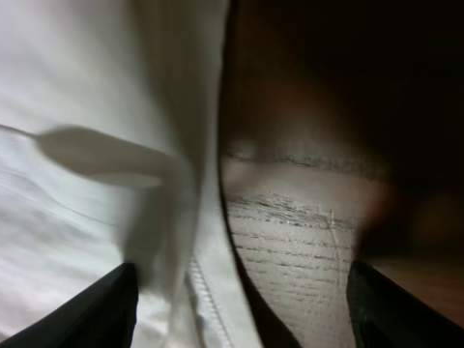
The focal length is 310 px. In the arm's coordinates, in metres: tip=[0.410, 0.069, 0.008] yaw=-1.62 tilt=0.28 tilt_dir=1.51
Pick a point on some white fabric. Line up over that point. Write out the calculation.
White fabric: at (47, 143)
Spot straight below the gripper: (254, 250)
Offset right in the image ~ -0.053 m
Offset up in the image ~ 0.043 m
Image right, in the arm's axes = (cos(yaw), sin(yaw)) = (cos(-1.62), sin(-1.62)) = (-0.049, -0.999)
Image up, in the arm's axes = (-sin(yaw), cos(yaw)) = (0.999, -0.049)
Move = offset right * image right + offset up * image up = -0.053 * (-0.049, -0.999) + 0.043 * (0.999, -0.049) = (0.046, 0.051) m
New position = tip + move = (0.410, 0.069) + (0.046, 0.051) = (0.456, 0.120) m
Length of the move = sqrt(0.046**2 + 0.051**2) = 0.069 m
Lined up before the move (within 0.02 m)? 0.069 >= 0.02, so no
